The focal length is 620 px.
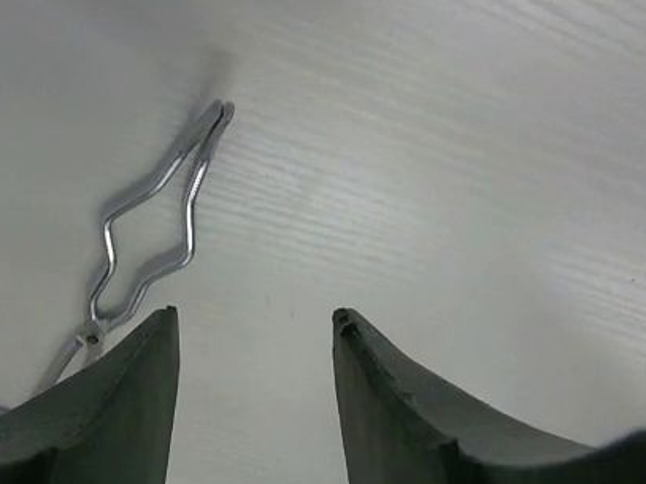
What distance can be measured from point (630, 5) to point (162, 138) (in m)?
0.144

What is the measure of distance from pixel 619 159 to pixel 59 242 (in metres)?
0.195

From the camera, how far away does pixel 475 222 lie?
0.731 feet

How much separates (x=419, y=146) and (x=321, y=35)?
4.9 cm

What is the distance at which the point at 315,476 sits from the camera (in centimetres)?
30.0

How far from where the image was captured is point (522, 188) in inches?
8.51

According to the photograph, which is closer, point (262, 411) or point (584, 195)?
point (584, 195)

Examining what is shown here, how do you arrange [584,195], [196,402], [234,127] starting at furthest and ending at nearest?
1. [196,402]
2. [584,195]
3. [234,127]

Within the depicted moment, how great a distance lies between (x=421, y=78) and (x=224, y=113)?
0.061 m

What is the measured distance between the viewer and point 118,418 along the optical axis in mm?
82

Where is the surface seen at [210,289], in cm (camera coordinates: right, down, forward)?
(-4.3, 1.8, 23.3)

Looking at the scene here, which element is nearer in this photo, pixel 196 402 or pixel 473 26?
pixel 473 26

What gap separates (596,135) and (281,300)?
12.1cm

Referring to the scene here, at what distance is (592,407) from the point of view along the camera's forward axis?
0.280 metres

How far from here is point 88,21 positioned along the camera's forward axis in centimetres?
17.6

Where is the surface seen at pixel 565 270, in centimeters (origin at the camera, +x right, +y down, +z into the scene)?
(8.9, 1.1, 23.7)

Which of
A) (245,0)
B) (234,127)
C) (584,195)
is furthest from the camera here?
(584,195)

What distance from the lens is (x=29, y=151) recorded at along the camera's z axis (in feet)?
0.649

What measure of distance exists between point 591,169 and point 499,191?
1.18 inches

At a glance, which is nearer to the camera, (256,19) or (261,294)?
(256,19)

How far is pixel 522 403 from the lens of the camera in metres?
0.277

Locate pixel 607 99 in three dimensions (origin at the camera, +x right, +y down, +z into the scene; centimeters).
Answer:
(8.7, -4.4, 20.0)

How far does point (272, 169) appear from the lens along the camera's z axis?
0.678 ft
